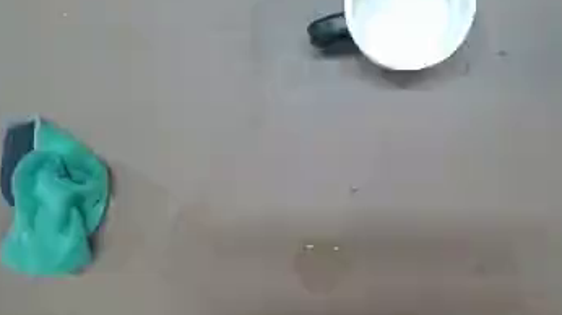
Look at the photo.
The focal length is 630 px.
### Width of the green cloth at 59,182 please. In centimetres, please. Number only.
7.7

